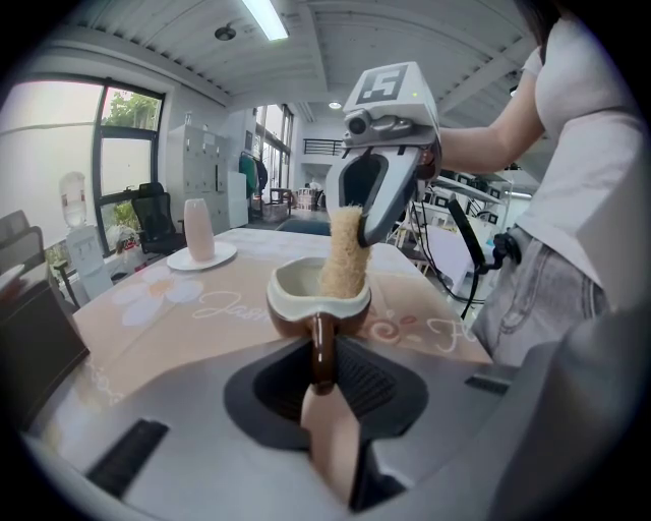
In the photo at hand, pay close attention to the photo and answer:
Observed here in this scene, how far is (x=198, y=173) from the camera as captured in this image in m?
1.539

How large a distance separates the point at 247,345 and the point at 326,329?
9.0cm

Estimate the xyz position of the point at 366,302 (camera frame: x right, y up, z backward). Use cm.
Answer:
(3.8, -3.7, -12.6)

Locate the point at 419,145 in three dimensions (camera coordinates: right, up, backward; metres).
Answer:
(0.086, 0.102, -0.104)

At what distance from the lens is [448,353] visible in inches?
5.13

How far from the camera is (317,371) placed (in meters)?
0.088

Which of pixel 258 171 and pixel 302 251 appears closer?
pixel 302 251

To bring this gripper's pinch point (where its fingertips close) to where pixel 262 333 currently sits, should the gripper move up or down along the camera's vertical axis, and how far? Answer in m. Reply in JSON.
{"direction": "down", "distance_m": 0.026}

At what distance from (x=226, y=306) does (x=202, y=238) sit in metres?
0.184

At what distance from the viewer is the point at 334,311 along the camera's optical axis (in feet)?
0.363

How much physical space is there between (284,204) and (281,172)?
1.680 metres

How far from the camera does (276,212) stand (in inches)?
120.34

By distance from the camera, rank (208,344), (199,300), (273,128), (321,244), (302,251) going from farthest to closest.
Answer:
1. (273,128)
2. (321,244)
3. (302,251)
4. (199,300)
5. (208,344)

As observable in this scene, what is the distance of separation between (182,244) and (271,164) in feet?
11.101

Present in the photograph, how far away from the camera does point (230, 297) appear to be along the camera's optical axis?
19.3 cm

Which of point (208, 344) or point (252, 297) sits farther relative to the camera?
point (252, 297)

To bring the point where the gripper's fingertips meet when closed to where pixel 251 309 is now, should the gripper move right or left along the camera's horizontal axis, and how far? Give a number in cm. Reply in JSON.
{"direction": "left", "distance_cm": 9.7}

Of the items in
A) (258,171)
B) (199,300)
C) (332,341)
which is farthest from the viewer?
(258,171)

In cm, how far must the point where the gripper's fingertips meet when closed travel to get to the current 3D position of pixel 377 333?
8.4

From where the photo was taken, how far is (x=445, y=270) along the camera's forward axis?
142.8cm

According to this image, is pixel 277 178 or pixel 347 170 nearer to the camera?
pixel 347 170

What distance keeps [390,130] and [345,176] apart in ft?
0.210

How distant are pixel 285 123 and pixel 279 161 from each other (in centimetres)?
131.5

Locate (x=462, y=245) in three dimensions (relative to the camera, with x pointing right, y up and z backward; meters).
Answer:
(1.395, 0.142, -1.216)

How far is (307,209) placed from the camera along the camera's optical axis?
164.79 inches

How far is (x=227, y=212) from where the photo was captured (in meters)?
2.257

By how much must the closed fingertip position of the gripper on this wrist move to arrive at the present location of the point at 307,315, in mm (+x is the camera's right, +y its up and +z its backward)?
(-19, 12, 1)
